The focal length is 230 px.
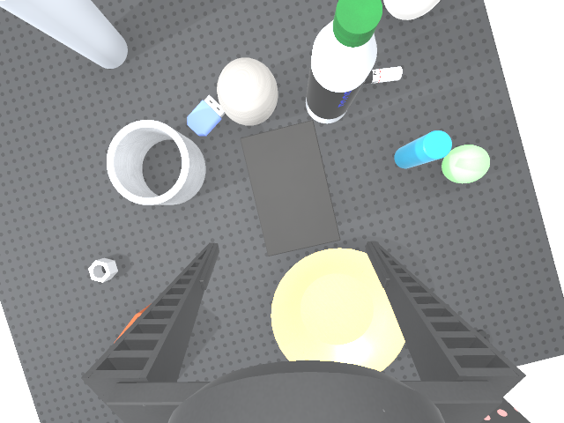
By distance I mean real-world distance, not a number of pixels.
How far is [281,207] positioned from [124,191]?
181mm

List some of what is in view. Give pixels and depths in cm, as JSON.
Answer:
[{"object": "plate", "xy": [336, 312], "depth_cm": 29.0}, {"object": "bottle", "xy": [342, 59], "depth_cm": 17.4}, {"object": "box", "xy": [290, 188], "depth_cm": 19.3}, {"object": "cylinder", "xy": [424, 150], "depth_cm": 22.2}, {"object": "plug", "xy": [205, 116], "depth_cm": 28.2}, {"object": "ball", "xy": [247, 92], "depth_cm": 22.6}]

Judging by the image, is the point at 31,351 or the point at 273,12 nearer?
the point at 273,12

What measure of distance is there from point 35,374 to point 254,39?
533mm

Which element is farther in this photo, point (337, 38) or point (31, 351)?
point (31, 351)

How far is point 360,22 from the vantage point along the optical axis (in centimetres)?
15.0

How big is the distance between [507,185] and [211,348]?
42.5 centimetres

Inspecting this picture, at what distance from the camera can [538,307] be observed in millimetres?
284

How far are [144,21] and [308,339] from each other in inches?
17.82

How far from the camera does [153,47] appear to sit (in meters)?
0.292

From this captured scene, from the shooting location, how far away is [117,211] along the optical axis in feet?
0.990

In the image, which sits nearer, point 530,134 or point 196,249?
point 196,249

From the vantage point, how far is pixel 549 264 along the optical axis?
28.1cm

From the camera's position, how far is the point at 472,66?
277 mm

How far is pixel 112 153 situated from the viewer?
0.250 metres

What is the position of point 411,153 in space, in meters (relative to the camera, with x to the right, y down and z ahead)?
(0.137, -0.061, 0.245)

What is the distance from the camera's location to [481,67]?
0.276 meters

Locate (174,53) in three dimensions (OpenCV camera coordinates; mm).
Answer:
(-135, -200, 291)
